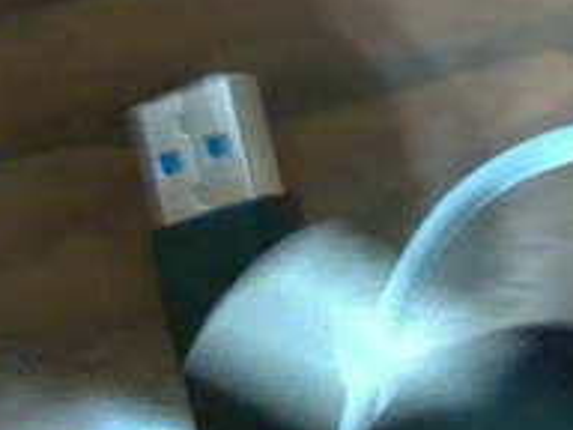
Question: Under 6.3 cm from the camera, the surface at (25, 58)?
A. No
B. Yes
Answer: A. No

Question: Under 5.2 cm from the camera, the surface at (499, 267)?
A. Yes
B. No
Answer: B. No

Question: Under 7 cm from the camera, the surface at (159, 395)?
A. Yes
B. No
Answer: B. No

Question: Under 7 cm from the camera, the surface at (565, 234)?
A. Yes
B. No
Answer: B. No

